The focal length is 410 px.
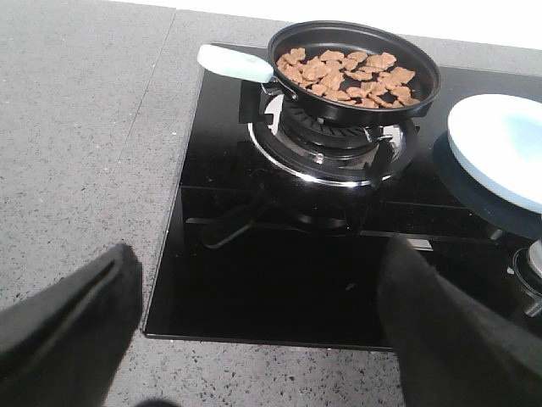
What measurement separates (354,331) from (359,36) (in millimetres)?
311

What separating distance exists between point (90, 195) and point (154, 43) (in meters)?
0.275

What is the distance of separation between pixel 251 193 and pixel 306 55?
0.165 m

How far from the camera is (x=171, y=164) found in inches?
15.70

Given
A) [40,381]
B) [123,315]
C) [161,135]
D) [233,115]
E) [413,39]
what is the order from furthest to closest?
[413,39] > [233,115] > [161,135] > [123,315] > [40,381]

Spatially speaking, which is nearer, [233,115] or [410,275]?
[410,275]

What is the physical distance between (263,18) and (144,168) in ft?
1.209

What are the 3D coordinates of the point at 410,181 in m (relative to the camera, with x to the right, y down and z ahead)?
(0.138, -0.004, 0.415)

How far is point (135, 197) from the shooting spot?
0.365m

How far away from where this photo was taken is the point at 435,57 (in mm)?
619

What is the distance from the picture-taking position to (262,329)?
0.289m

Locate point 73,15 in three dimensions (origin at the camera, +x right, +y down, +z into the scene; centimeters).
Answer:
(-27.6, -23.5, 58.3)

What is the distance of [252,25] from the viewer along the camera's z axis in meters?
0.625

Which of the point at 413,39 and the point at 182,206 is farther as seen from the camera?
the point at 413,39

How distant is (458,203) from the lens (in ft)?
1.314

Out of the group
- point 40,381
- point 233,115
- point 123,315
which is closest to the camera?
point 40,381

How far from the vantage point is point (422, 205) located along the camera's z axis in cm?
39.2

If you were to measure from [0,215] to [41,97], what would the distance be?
16.4cm

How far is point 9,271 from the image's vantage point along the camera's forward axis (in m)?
0.303

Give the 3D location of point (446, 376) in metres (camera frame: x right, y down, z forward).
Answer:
(0.034, 0.037, 0.082)

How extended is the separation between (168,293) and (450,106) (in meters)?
0.411

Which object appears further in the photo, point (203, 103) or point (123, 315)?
point (203, 103)

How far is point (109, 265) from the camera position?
0.090 m
